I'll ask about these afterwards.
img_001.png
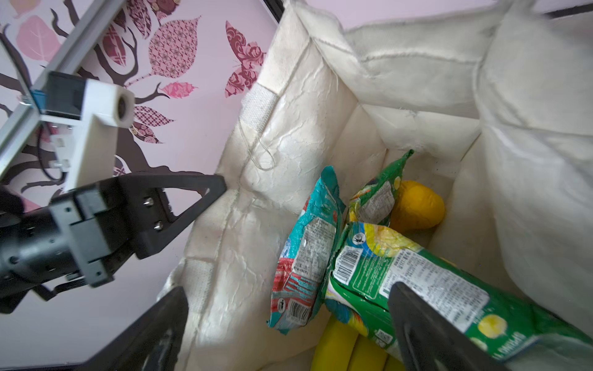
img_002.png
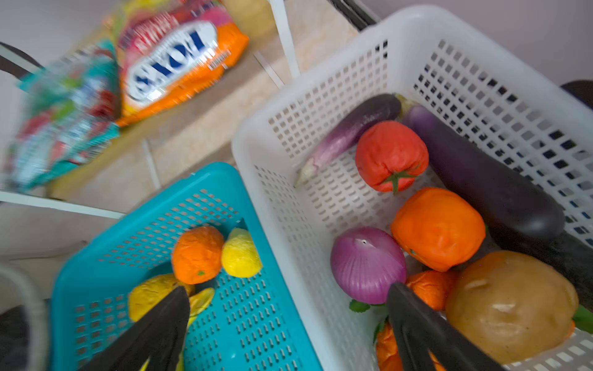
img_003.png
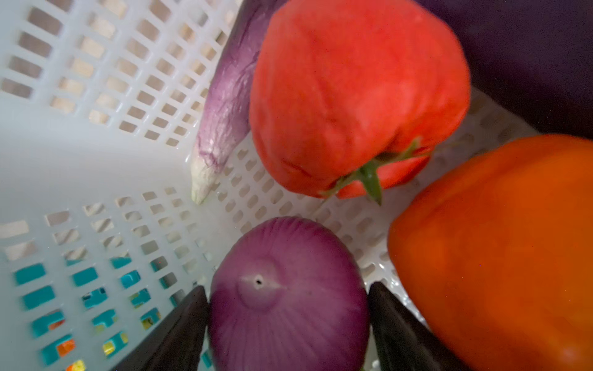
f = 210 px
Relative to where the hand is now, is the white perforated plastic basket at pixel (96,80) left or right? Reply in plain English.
Compared with the jaws, the white perforated plastic basket at pixel (96,80) is off to the left.
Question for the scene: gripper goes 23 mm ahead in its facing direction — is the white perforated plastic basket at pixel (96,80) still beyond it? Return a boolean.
true
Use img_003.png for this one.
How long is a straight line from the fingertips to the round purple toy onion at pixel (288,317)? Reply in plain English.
The round purple toy onion at pixel (288,317) is located 23 mm from the end effector's fingertips.
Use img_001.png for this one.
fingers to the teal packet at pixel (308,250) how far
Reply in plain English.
The distance separating the teal packet at pixel (308,250) from the fingertips is 128 mm.
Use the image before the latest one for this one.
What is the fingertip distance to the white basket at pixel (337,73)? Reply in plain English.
The white basket at pixel (337,73) lies roughly 238 mm from the fingertips.
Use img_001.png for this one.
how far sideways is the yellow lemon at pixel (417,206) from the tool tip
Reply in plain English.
Compared with the fingertips, the yellow lemon at pixel (417,206) sits off to the side by 170 mm right.
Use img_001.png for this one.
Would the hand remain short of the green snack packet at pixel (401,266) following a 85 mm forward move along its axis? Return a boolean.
false
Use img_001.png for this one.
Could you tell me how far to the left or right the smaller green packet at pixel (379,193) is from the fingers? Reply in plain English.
The lateral shift required before the jaws line up with the smaller green packet at pixel (379,193) is 108 mm right.
